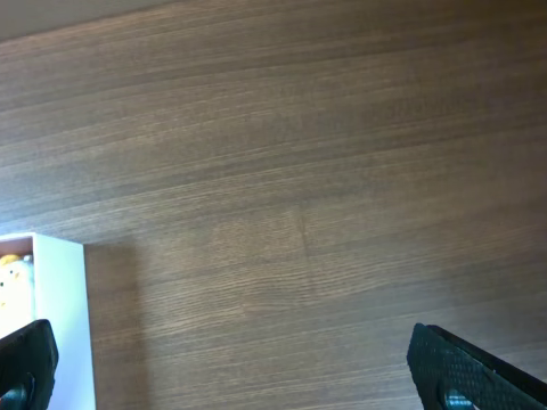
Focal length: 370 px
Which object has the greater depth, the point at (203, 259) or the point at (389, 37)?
the point at (389, 37)
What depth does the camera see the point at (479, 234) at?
40.4 centimeters
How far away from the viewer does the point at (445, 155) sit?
42.2 centimeters
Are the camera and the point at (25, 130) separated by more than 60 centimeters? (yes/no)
no
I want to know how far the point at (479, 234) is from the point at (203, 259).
28.9 centimeters
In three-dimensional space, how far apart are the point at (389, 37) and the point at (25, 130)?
44.5 centimeters
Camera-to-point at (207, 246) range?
38.6 centimeters
